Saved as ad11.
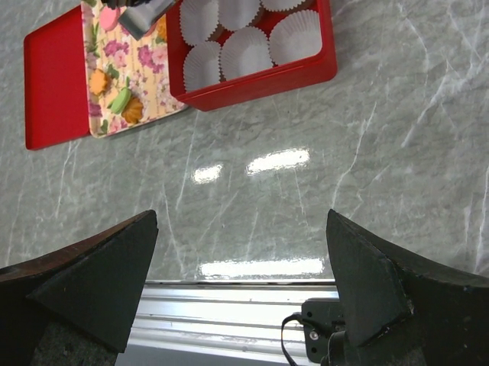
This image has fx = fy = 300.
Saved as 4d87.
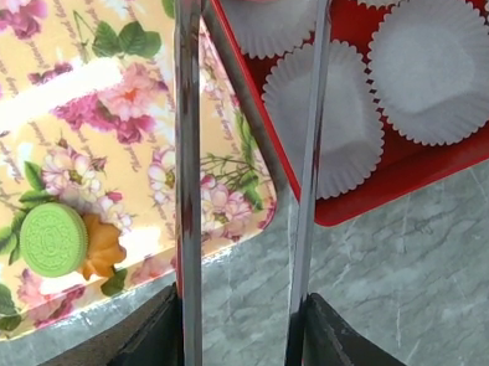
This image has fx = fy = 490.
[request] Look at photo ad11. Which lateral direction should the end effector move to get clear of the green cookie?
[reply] right
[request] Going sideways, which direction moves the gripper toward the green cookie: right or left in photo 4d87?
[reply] left
